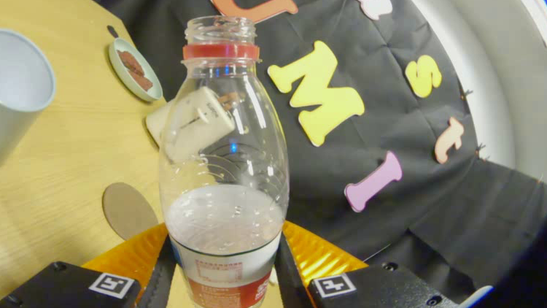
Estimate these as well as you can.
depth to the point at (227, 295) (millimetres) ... 113
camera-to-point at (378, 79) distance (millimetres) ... 880
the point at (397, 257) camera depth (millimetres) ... 888
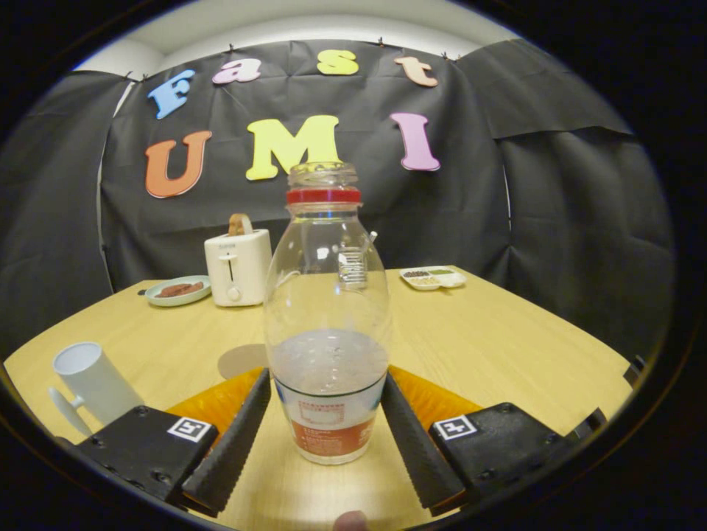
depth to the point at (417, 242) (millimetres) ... 832
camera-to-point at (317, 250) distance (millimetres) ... 101
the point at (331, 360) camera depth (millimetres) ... 99
